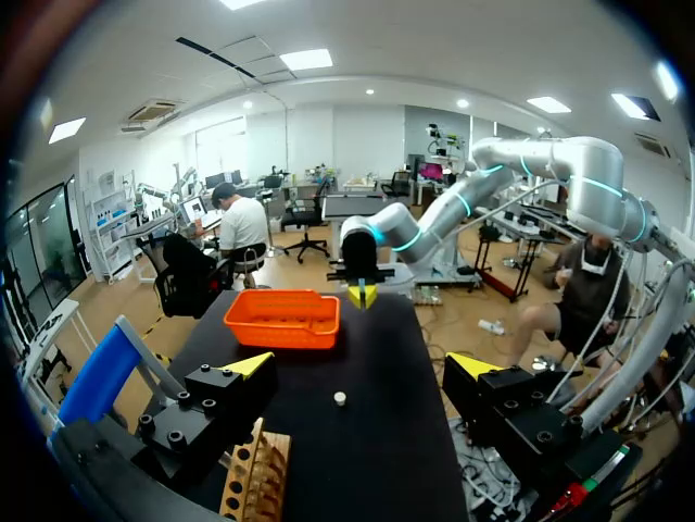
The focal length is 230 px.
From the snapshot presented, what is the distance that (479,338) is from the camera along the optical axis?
61.88 inches

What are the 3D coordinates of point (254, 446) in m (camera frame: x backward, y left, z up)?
(-0.249, 0.158, -0.264)

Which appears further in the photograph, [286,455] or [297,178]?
[297,178]

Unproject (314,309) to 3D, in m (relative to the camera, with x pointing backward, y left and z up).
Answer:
(-0.637, 0.126, -0.104)

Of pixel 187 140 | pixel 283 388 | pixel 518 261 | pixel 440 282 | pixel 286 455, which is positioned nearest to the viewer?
pixel 286 455

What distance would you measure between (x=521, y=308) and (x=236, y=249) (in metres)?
2.643

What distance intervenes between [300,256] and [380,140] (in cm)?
338.7

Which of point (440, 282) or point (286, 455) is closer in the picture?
point (286, 455)

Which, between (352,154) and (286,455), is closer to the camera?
(286,455)

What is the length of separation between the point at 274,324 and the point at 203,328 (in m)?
0.241

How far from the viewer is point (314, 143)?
14.277ft

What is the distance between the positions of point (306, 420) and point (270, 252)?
2.841m

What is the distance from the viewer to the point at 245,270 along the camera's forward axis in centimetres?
173.6

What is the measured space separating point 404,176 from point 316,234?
7.555 feet

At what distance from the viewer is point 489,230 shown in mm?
3436

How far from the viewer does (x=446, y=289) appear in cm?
219.7

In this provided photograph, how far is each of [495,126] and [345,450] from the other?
6463mm

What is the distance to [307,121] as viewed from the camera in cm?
411.4

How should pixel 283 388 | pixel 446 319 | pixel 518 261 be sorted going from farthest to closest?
pixel 518 261
pixel 446 319
pixel 283 388

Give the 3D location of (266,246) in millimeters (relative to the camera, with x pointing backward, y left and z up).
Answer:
(-1842, 784, 221)

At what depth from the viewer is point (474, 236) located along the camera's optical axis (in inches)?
144.61

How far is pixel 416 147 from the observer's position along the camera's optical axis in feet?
14.957

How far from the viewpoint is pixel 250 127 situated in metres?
4.078
